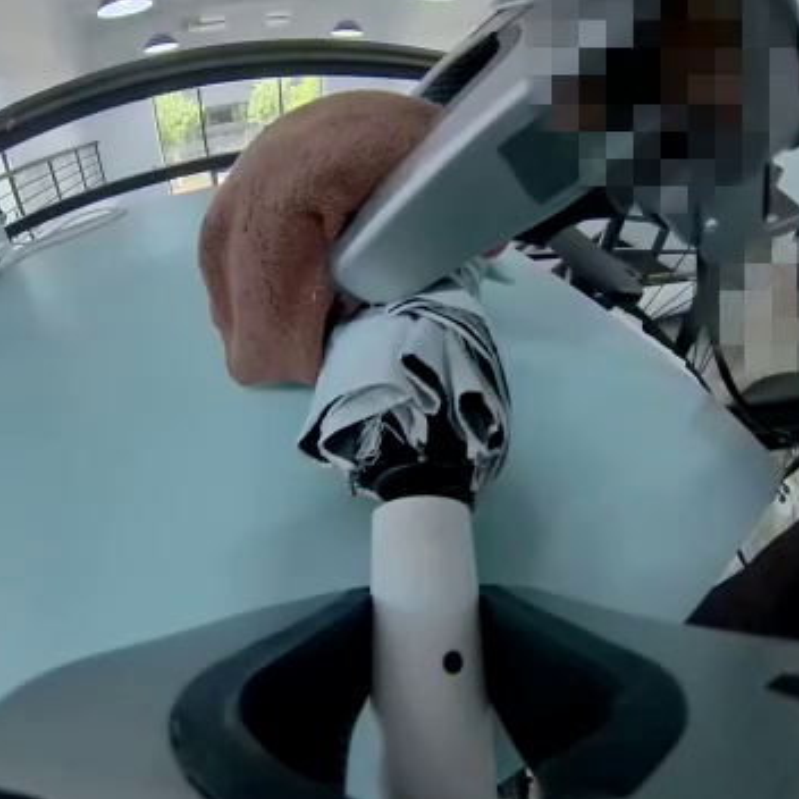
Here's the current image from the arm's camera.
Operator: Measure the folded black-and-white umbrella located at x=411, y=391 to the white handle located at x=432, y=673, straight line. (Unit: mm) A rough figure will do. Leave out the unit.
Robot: 77
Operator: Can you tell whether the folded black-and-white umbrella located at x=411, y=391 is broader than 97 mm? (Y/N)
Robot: N
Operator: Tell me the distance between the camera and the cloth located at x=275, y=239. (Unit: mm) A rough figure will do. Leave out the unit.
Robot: 91
